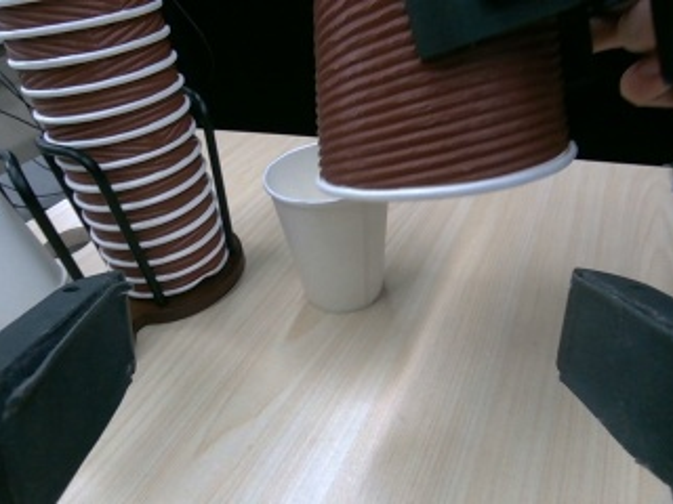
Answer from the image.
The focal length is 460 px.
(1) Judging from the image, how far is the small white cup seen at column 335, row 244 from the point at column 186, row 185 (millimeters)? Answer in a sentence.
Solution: The 3D distance between the small white cup seen at column 335, row 244 and the point at column 186, row 185 comes to 102 millimetres.
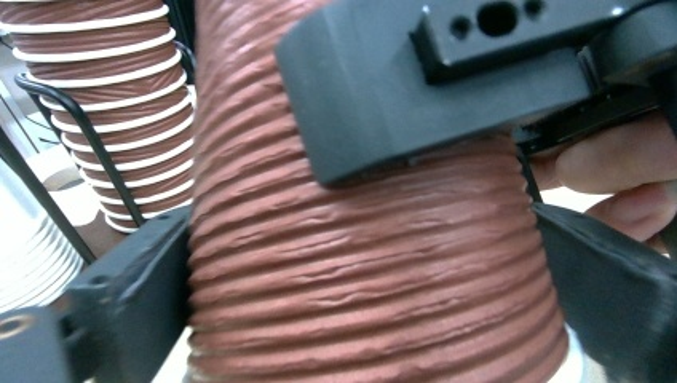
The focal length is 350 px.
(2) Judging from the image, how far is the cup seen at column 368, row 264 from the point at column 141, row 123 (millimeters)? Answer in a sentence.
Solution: The 3D distance between the cup seen at column 368, row 264 and the point at column 141, row 123 comes to 211 millimetres.
